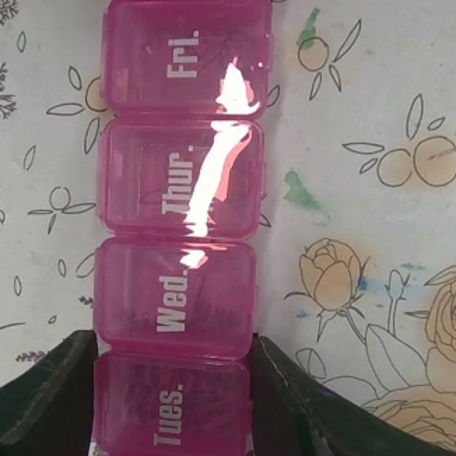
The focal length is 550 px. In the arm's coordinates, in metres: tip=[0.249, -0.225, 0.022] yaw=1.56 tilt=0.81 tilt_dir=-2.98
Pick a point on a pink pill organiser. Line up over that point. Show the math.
Pink pill organiser: pixel (183, 178)
Going straight down, the gripper lands at: (172, 346)
Error right in the image ≈ 0.007 m
Error up in the image ≈ 0.044 m
Image right, in the arm's axes = (cos(yaw), sin(yaw)) = (cos(1.56), sin(1.56)) = (0.011, 1.000)
Image up, in the arm's axes = (-sin(yaw), cos(yaw)) = (-1.000, 0.011)
Move = error right · image right + error up · image up = 0.007 · (0.011, 1.000) + 0.044 · (-1.000, 0.011) = (-0.044, 0.007) m
Target = tip + move = (0.249, -0.225) + (-0.044, 0.007) = (0.205, -0.218) m
Length of the move = √((-0.044)² + 0.007²) = 0.045 m
Lined up to begin with (within 0.02 m)? 0.045 ≥ 0.02, so no
